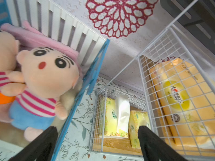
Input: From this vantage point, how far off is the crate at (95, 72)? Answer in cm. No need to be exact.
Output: I'd estimate 18 centimeters.
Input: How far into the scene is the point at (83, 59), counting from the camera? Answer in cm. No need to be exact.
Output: 32 centimeters.
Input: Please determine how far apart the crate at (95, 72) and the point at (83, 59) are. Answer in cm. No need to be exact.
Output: Around 16 centimeters.
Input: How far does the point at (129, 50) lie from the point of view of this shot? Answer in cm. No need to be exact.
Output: It's roughly 40 centimeters from the lens.
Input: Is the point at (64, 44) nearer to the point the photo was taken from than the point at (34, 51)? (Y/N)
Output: N.
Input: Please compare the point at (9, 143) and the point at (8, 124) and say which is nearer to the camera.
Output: That would be the point at (9, 143).
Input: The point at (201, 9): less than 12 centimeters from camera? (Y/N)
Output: N.
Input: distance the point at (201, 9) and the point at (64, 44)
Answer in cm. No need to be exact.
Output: About 32 centimeters, straight-line.
